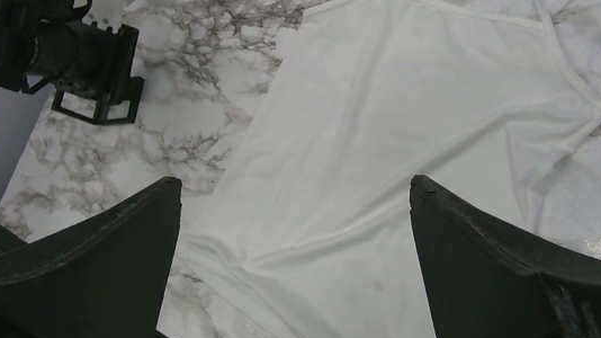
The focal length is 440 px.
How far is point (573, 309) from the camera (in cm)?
5.6
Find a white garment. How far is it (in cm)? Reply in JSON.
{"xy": [400, 83], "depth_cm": 44.5}
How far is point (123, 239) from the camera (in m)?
0.103
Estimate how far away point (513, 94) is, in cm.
39.1
